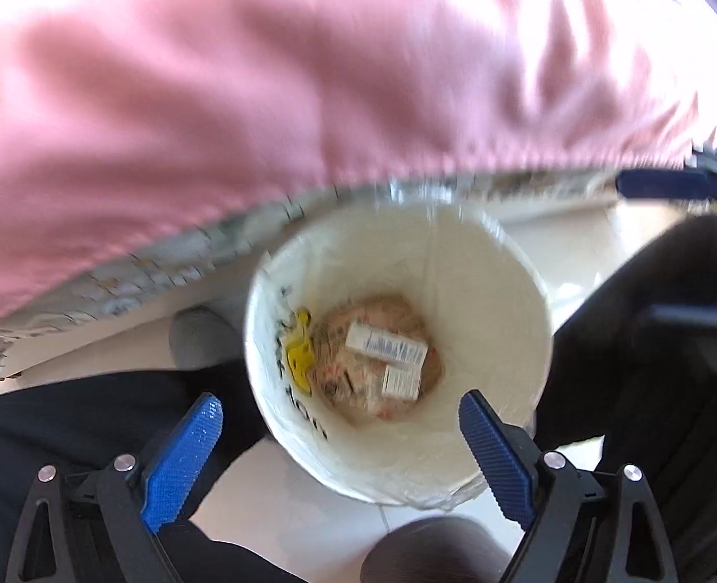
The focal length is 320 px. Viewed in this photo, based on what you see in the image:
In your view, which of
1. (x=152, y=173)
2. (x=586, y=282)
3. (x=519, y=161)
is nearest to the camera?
(x=152, y=173)

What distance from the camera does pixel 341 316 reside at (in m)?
0.463

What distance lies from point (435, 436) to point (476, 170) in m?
0.255

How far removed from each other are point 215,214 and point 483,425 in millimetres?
132

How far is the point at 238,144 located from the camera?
0.309ft

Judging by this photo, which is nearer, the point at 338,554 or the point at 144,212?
the point at 144,212

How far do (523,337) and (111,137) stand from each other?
12.41 inches

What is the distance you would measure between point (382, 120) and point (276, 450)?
498mm

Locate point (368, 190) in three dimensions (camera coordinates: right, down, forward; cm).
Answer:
(0.8, -7.6, 22.6)

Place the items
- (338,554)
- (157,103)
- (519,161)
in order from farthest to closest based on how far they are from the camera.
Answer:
(338,554)
(519,161)
(157,103)

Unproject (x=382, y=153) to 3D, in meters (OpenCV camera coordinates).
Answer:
(0.011, -0.059, 0.126)

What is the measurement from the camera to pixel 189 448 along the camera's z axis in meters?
0.078

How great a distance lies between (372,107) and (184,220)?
0.088 m

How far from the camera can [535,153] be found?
0.499 ft

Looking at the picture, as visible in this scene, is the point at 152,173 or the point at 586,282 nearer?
the point at 152,173

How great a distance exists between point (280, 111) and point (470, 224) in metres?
0.202

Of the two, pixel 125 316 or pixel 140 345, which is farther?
pixel 140 345

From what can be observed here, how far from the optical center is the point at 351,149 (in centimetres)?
11.9

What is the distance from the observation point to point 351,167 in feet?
0.421

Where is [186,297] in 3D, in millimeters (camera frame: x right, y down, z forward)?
(-268, 7, 440)

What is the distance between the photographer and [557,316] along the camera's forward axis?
56.8cm

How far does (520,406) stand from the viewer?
0.226 m

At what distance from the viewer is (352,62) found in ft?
0.265
